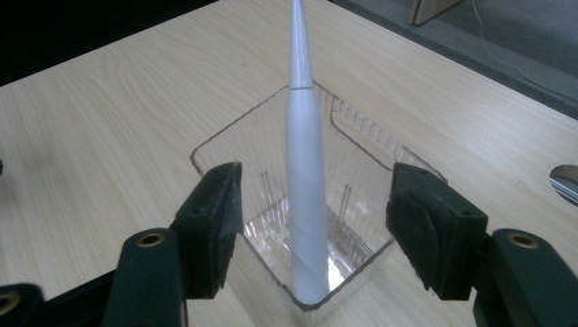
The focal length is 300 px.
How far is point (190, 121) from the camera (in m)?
0.325
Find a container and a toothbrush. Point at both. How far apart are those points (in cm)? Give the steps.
Container: at (355, 170), depth ≈ 19.4 cm
Toothbrush: at (306, 205), depth ≈ 17.6 cm
Gap across the image ≈ 3.9 cm
Depth gap = 19.4 − 17.6 = 1.8 cm
Total distance = √(gap across the image² + depth gap²) = √(3.9² + 1.8²) = 4.3 cm
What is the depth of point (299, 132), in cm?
17.2
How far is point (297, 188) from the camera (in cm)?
17.5
